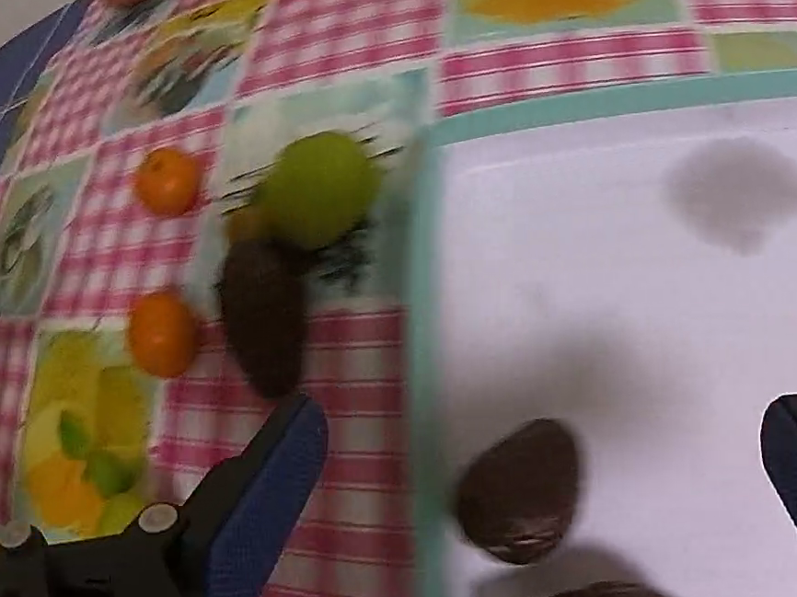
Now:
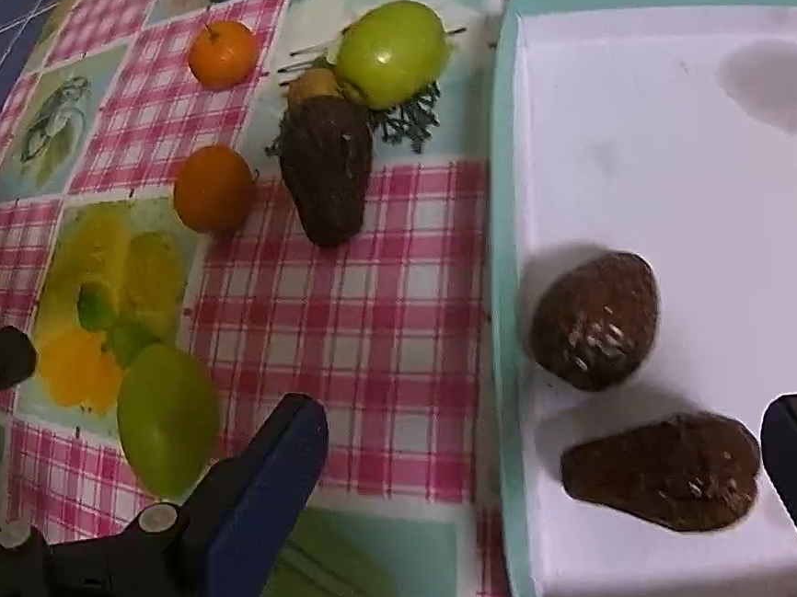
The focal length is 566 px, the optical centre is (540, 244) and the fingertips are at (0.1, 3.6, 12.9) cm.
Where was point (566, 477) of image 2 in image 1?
out of view
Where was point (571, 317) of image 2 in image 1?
[493, 496]
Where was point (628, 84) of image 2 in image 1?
[564, 209]
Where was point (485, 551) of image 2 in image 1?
out of view
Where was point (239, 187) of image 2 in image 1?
[185, 333]
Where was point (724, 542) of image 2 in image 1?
out of view
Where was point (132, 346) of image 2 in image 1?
[109, 477]
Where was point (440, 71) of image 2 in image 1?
[372, 203]
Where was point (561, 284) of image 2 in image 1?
[483, 462]
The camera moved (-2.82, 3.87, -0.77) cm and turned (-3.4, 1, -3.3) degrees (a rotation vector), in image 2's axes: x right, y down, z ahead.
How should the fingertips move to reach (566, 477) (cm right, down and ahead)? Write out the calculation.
Same point in image 1: out of view, so can't triangulate
Depth by eye ≈ 14.3 cm
Right of the camera ≈ 0.7 cm
Down from the camera ≈ 6.3 cm
From the fingertips = (right, down, depth) - fingertips = (0.7, 6.3, 14.3) - (0.1, 3.6, 12.9) = (0.6, 2.7, 1.4) cm
Between the fingers? no
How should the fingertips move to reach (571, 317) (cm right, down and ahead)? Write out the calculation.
Same point in image 1: (493, 496)
Lens distortion: too large to triangulate
Depth by eye ≈ 14.9 cm
Right of the camera = (x - centre x) · depth / focal length = (571 - 540) · 14.9 / 566 = 0.8 cm
Down from the camera = (y - centre y) · depth / focal length = (317 - 244) · 14.9 / 566 = 1.9 cm
From the fingertips = (right, down, depth) - fingertips = (0.8, 1.9, 14.9) - (0.1, 3.6, 12.9) = (0.7, -1.7, 2.0) cm
Between the fingers? no
